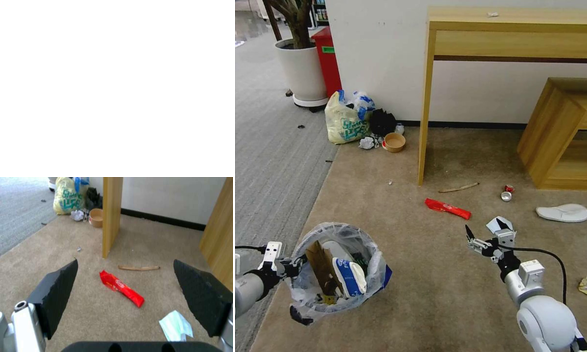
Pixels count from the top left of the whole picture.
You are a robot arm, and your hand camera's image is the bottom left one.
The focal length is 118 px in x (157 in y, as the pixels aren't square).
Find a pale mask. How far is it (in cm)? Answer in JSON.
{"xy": [177, 326], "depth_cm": 44.4}
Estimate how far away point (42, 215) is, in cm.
109.2
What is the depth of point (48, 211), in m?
1.16
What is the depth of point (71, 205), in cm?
109.1
